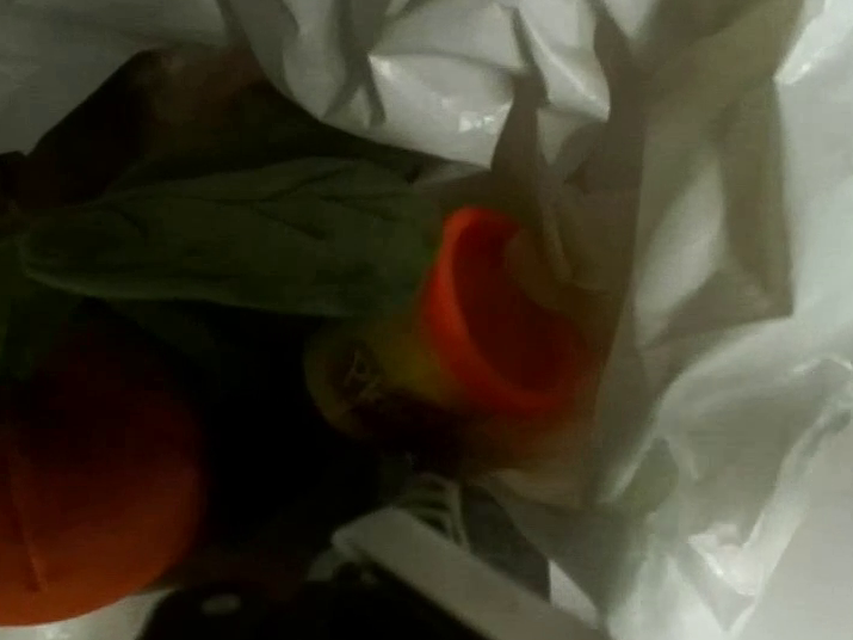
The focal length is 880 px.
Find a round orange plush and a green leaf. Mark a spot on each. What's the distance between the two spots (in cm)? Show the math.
Round orange plush: at (0, 482), depth: about 17.7 cm
Green leaf: at (229, 238), depth: about 17.5 cm
Gap across the image: about 6.8 cm
Depth gap = 17.7 - 17.5 = 0.2 cm
Total distance = sqrt(gap across the image^2 + depth gap^2) = sqrt(6.8^2 + 0.2^2) = 6.8 cm
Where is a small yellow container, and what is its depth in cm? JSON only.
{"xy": [371, 375], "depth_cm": 20.0}
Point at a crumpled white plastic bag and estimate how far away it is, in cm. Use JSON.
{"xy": [765, 220], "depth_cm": 15.2}
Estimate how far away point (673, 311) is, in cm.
16.1
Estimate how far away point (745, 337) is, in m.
0.157
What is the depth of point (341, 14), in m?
0.201
